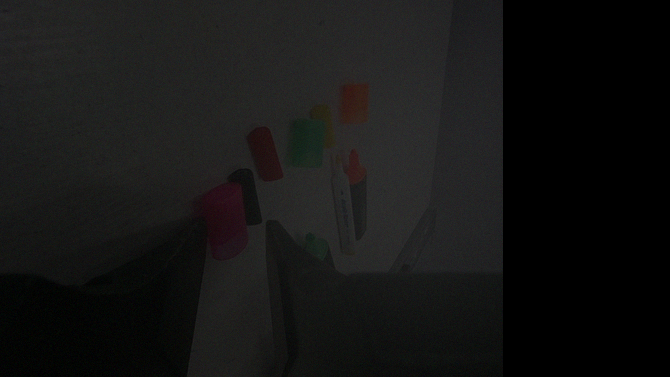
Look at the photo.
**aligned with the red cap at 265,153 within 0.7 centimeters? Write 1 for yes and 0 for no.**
0

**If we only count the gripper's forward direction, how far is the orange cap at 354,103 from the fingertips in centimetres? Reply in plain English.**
Approximately 12.4 centimeters.

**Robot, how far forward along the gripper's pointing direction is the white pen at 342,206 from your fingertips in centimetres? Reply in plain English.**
Approx. 7.8 centimeters.

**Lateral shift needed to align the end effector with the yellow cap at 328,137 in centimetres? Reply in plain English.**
Approximately 6.3 centimeters to the right.

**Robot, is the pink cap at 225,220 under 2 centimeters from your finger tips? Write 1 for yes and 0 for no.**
1

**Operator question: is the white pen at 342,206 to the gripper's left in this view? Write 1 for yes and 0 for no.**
0

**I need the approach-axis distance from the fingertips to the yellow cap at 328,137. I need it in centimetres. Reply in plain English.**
Roughly 8.6 centimeters ahead of the tips.

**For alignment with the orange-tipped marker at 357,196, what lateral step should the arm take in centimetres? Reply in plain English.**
About 10.3 centimeters to the right.

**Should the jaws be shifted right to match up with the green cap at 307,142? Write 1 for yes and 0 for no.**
1

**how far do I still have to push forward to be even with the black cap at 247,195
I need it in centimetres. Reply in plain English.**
2.0 centimeters forward.

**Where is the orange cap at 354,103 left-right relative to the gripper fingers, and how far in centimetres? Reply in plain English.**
Something like 8.9 centimeters to the right.

